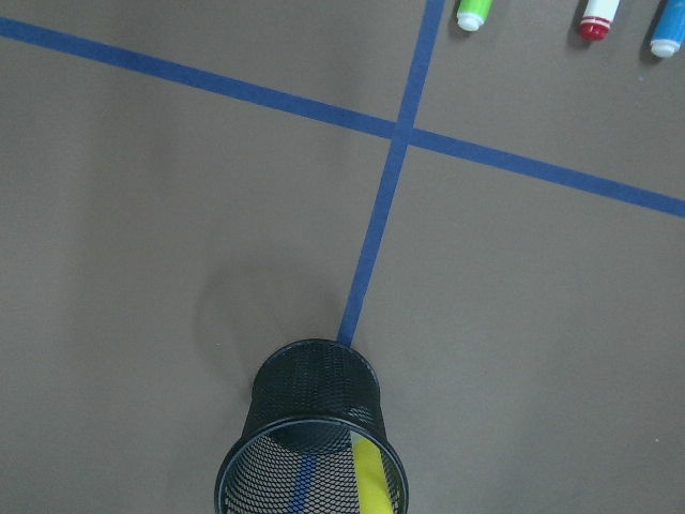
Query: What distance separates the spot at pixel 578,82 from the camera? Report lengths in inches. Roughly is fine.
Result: 11 in.
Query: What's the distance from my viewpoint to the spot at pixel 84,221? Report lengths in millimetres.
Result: 295 mm.
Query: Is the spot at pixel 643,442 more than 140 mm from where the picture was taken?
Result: Yes.
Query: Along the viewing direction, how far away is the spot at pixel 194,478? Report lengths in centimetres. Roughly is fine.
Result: 34 cm.
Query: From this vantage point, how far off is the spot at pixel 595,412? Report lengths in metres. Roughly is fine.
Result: 0.33 m.
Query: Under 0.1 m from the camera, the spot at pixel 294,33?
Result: No.
